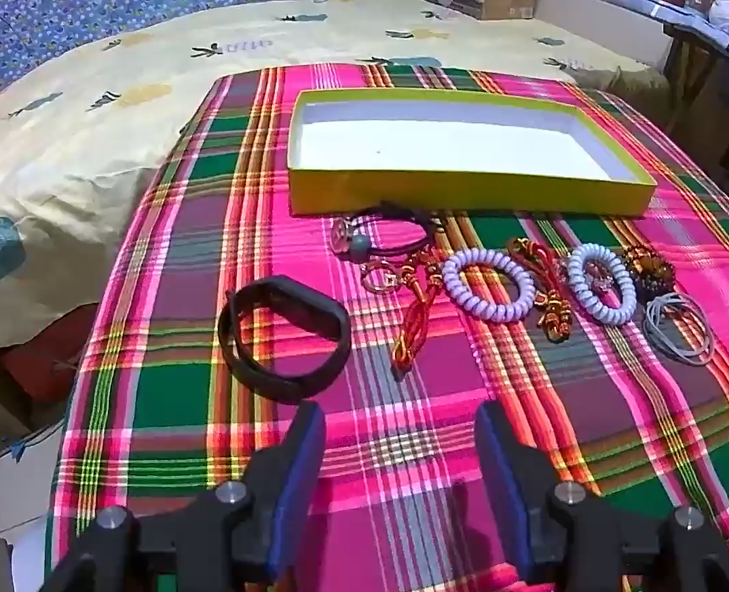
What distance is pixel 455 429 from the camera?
0.167m

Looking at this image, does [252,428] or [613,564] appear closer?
[613,564]

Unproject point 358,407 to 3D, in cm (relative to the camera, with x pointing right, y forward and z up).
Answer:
(-0.3, 17.5, -4.7)

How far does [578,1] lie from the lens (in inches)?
43.80

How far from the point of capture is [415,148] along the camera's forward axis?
32.6cm

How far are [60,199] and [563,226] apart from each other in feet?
1.878

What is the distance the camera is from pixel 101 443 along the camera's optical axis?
151 mm

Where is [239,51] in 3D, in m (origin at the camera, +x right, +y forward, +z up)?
(-0.293, 0.800, 0.552)

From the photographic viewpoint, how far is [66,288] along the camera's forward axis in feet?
1.637

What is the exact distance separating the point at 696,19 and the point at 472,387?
0.741m

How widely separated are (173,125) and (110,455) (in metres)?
0.516

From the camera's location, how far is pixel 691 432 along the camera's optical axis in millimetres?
157

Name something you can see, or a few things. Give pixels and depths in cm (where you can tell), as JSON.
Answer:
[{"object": "black cord bracelet", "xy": [390, 238]}, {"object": "black wristband", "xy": [284, 336], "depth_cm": 20.1}, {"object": "shallow yellow box", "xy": [472, 190], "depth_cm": 25.7}, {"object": "pineapple-print sheet", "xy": [65, 123], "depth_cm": 55.7}]

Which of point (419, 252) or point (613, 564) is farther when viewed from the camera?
point (419, 252)

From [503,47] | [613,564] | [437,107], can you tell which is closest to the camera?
[613,564]

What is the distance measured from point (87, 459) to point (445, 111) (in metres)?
0.383

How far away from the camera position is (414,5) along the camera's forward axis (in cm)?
127.6

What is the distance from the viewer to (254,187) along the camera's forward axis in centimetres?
28.5
